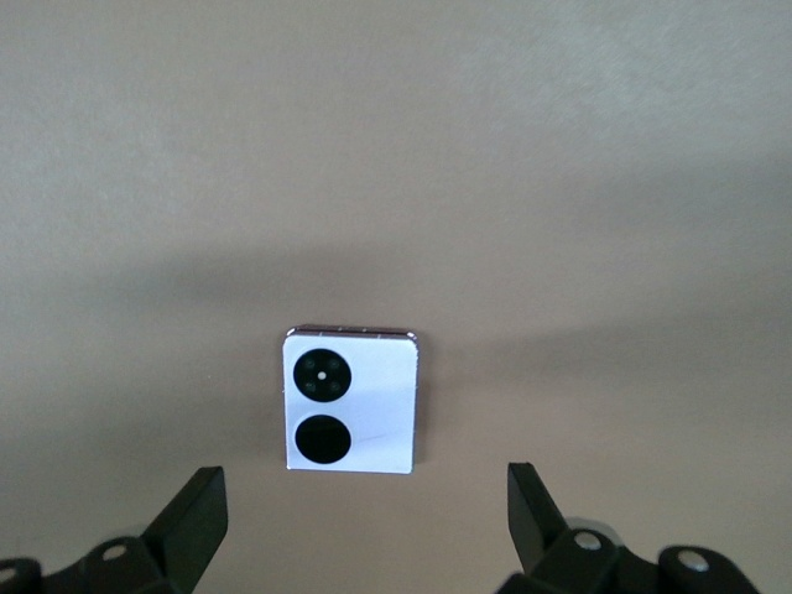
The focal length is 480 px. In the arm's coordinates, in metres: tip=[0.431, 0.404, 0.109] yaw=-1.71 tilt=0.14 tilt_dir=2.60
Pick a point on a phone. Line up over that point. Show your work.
Phone: at (350, 378)
Going straight down, the gripper lands at: (386, 369)
Offset right in the picture: about -0.019 m
Offset up in the picture: about -0.004 m
Picture right, in the arm's axes = (cos(yaw), sin(yaw)) = (cos(-1.71), sin(-1.71)) = (-0.139, -0.990)
Picture up, in the arm's axes = (-sin(yaw), cos(yaw)) = (0.990, -0.139)
Move = offset right * picture right + offset up * picture up = -0.019 * (-0.139, -0.990) + (-0.004) * (0.990, -0.139) = (-0.001, 0.019) m
New position = tip + move = (0.431, 0.404) + (-0.001, 0.019) = (0.430, 0.423) m
Length of the move = sqrt((-0.001)^2 + 0.019^2) = 0.019 m
Lined up before moving (within 0.02 m)? 0.019 < 0.02, so yes
